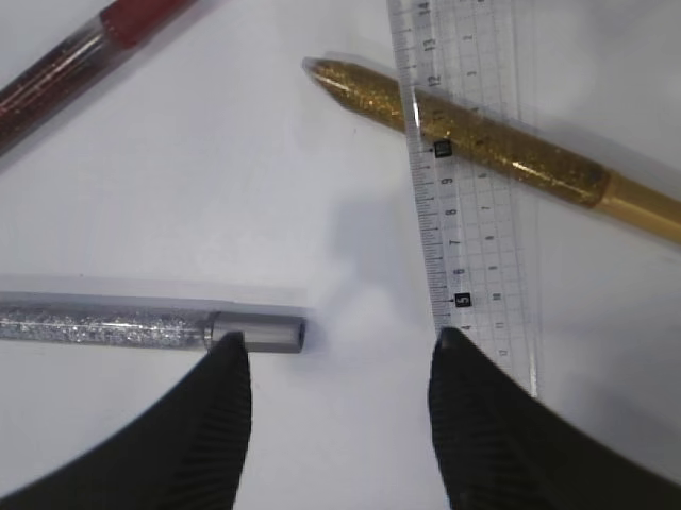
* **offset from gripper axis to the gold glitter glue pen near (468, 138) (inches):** 1.6 to the right / 1.4 up
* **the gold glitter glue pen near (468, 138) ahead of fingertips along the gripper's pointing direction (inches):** 2.2
